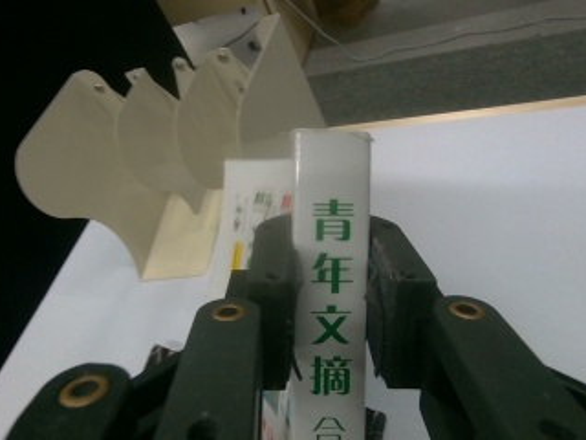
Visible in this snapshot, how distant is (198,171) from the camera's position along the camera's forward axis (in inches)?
12.62

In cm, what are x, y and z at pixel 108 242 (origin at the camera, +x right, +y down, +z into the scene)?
(-22.5, 2.8, 48.2)

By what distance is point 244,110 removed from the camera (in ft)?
0.781

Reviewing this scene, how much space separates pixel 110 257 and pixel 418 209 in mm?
349

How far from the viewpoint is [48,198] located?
340 mm

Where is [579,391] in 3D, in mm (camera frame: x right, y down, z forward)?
(47, 28, 66)

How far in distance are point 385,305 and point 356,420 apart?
3.6 centimetres

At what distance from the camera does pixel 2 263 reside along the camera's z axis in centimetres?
112.1

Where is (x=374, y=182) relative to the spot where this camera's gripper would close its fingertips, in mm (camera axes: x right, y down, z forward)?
(71, -43, 272)

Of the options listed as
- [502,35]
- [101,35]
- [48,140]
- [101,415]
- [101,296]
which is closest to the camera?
[101,415]

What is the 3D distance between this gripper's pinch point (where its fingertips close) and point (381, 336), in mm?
34

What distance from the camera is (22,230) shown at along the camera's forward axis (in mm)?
1169

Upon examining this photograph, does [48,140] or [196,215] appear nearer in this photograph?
[48,140]

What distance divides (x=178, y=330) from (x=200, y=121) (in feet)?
0.628

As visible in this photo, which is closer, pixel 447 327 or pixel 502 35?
pixel 447 327

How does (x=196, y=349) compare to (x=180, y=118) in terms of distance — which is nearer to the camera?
(x=196, y=349)

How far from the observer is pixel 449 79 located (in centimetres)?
140.7

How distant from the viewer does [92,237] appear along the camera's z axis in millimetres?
501

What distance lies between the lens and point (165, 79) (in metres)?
1.416

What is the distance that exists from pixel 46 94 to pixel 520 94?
1.487 metres

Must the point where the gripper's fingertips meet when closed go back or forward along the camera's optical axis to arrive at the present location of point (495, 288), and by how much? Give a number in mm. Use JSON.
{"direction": "forward", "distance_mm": 175}

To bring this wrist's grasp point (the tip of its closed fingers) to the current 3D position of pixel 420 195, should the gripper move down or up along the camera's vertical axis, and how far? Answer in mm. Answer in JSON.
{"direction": "up", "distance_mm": 29}

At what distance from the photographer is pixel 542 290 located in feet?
0.906

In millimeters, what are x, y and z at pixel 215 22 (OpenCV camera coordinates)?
(-477, -1209, 2428)

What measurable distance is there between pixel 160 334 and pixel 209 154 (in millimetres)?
177

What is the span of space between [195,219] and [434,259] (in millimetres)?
263

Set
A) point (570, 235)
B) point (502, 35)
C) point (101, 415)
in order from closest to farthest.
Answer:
point (101, 415)
point (570, 235)
point (502, 35)
